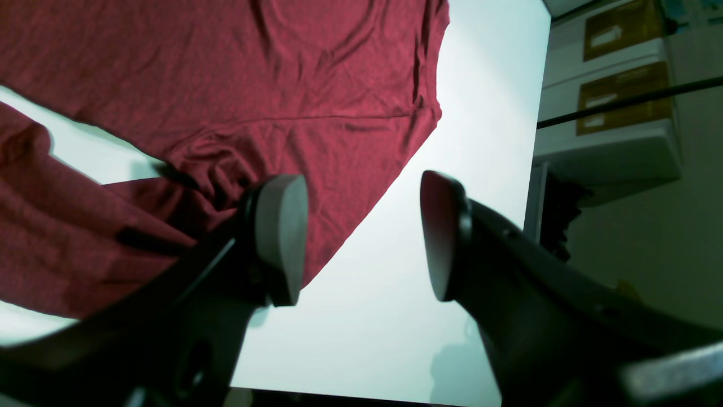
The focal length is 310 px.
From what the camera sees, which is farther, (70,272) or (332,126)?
(332,126)

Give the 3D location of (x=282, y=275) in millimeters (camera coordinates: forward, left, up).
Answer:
(84, 22, -19)

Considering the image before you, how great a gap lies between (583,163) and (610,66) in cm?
45.9

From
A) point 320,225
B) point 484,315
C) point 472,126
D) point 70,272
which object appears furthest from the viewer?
point 472,126

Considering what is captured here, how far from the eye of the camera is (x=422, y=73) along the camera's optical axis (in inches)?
14.89

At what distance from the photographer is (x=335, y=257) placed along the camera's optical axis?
0.293 m

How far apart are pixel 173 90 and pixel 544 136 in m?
1.824

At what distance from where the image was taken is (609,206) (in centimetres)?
150.5

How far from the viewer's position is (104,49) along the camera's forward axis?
18.9 cm

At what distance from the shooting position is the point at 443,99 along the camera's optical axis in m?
0.414

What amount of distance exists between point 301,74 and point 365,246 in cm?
17.4

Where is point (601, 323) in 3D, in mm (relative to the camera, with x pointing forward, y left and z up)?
(49, -38, -19)

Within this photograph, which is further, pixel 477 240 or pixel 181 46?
pixel 181 46

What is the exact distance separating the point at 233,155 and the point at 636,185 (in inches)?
73.28

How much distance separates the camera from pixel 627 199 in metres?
1.463

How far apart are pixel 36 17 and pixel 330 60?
0.201 meters

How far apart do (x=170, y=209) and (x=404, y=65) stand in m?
0.289

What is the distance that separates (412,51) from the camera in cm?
37.3

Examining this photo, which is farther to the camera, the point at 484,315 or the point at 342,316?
the point at 342,316

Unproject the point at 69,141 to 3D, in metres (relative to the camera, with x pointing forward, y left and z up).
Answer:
(0.180, 0.172, 0.037)

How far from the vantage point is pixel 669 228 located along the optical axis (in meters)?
1.304

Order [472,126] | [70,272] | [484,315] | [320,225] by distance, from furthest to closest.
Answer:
[472,126] > [320,225] > [70,272] > [484,315]

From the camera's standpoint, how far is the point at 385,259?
1.112ft
